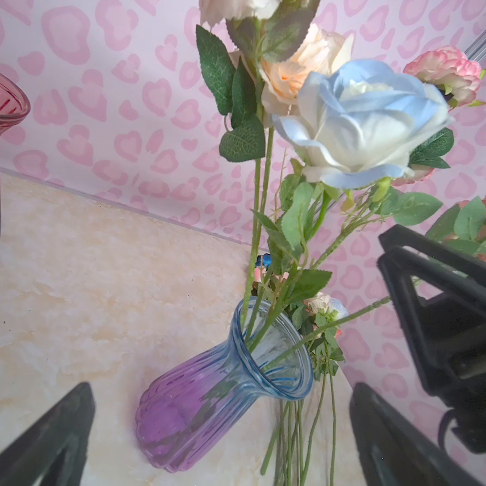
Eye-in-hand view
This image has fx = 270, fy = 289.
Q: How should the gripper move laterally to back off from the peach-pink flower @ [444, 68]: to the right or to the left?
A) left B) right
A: A
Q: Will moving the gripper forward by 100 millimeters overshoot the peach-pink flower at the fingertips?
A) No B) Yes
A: A
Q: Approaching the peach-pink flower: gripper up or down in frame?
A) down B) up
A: B
